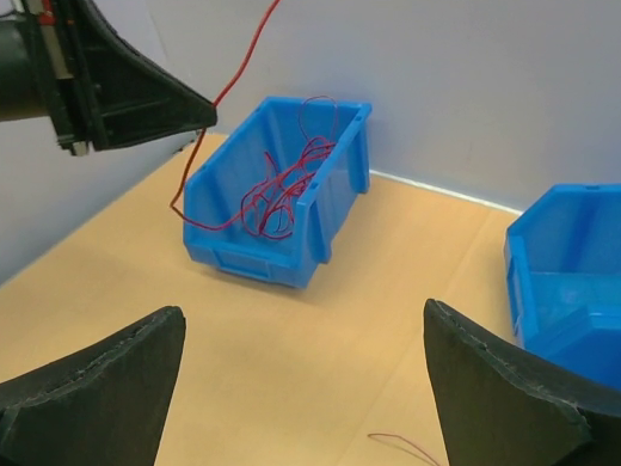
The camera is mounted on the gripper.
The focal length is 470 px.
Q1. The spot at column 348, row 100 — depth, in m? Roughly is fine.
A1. The depth is 0.63 metres.

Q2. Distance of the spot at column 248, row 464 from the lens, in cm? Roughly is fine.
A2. About 40 centimetres.

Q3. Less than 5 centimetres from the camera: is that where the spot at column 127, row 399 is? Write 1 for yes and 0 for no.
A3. 0

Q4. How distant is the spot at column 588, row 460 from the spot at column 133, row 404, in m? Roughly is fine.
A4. approx 0.09 metres

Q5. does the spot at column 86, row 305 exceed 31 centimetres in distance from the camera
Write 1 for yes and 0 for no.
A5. 1

